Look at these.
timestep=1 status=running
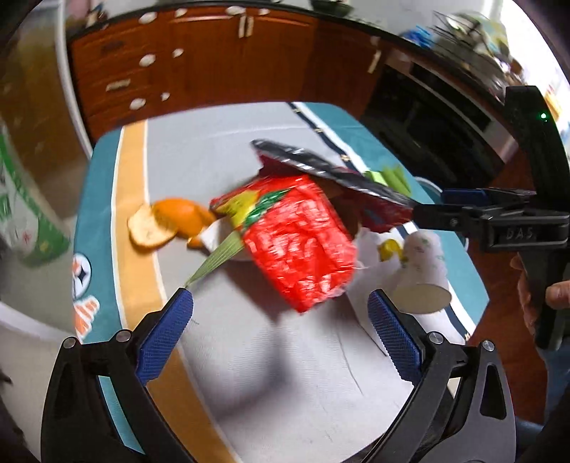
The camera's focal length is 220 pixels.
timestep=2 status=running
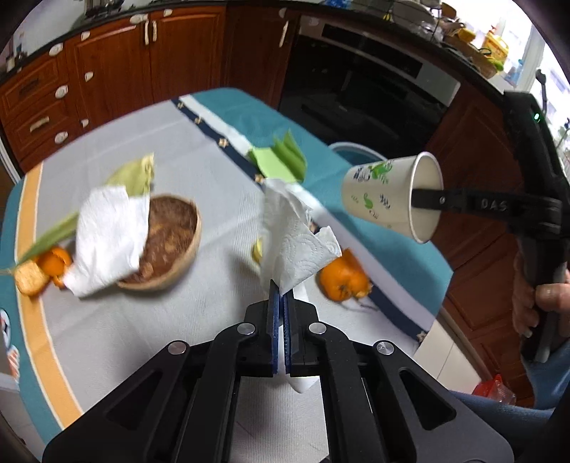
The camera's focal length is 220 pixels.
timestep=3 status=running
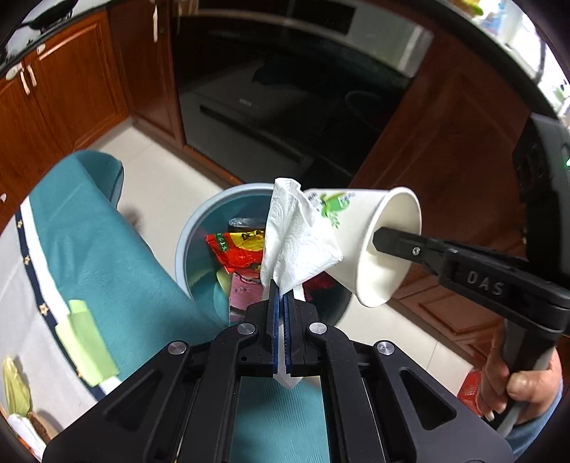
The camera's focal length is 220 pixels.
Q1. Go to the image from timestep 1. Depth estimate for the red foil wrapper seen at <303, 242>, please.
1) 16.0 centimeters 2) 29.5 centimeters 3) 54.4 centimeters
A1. 1)

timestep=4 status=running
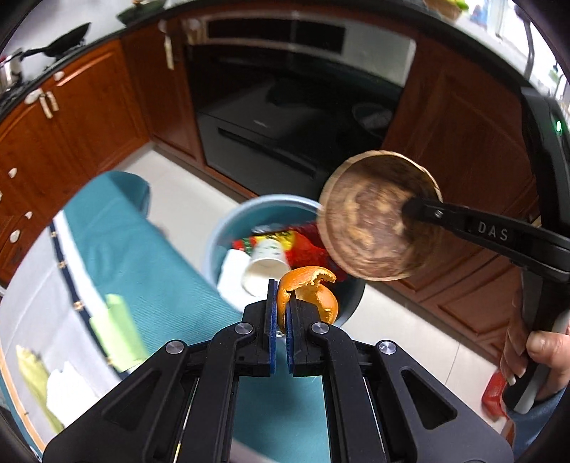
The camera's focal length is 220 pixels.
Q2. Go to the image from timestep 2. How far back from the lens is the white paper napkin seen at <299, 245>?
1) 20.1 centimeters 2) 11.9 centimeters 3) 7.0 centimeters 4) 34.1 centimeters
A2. 2)

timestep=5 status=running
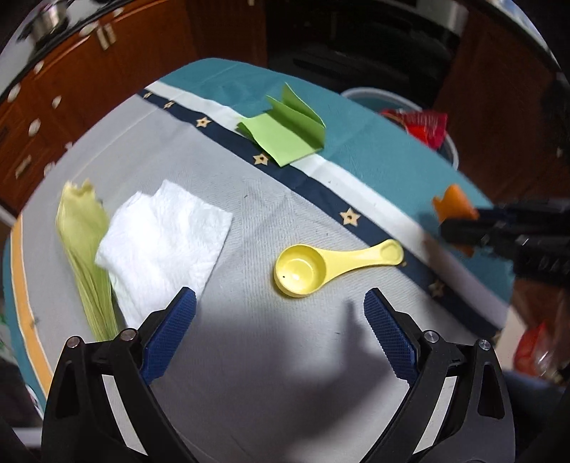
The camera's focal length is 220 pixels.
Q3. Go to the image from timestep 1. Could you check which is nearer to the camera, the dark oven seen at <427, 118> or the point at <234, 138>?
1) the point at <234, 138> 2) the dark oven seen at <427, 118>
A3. 1)

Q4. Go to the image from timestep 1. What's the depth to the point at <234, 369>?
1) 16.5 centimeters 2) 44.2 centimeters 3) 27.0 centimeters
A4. 1)

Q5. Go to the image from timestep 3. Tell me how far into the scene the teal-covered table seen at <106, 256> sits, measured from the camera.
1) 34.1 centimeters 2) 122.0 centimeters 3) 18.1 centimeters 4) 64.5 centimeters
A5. 3)

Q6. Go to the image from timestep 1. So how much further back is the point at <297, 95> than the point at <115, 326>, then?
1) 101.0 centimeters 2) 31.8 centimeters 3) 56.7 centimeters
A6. 1)

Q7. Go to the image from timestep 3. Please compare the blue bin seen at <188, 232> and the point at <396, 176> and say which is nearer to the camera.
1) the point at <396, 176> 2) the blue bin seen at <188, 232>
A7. 2)

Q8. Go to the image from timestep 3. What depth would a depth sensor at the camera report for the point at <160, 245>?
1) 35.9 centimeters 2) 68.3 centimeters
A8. 2)

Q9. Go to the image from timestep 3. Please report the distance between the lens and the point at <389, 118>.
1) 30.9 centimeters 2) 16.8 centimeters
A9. 1)

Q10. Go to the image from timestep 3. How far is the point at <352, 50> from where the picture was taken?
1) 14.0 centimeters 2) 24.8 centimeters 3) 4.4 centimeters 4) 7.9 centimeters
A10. 2)

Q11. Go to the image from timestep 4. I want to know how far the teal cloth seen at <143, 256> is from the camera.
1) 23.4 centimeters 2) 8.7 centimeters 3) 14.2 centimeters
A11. 1)

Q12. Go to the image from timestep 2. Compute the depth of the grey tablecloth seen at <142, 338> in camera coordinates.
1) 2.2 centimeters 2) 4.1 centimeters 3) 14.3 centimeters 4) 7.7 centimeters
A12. 3)

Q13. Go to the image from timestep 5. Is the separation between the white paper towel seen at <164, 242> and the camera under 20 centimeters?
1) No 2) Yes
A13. 2)

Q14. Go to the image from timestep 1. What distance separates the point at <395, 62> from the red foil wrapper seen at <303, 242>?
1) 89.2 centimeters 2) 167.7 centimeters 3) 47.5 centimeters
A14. 1)

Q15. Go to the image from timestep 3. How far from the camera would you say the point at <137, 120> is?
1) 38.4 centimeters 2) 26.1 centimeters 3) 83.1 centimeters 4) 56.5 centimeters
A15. 3)

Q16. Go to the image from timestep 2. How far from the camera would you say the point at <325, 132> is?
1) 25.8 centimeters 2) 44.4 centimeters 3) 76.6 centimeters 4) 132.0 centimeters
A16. 3)

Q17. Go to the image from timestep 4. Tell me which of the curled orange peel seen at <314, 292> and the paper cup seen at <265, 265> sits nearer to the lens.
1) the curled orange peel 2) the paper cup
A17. 1)

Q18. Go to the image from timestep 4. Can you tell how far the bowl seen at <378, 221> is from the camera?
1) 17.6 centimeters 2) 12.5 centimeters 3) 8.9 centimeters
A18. 1)

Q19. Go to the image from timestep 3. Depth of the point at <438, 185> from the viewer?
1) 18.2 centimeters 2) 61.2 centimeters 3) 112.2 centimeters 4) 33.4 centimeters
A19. 4)

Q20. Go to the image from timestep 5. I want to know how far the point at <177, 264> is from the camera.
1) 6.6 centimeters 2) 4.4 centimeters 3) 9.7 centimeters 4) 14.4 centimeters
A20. 4)

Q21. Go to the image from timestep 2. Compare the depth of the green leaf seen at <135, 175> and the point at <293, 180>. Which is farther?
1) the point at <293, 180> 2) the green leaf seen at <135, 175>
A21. 1)

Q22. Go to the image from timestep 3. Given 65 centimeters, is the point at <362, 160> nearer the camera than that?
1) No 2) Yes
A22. 2)

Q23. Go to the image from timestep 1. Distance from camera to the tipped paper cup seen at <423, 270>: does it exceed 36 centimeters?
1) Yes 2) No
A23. 2)

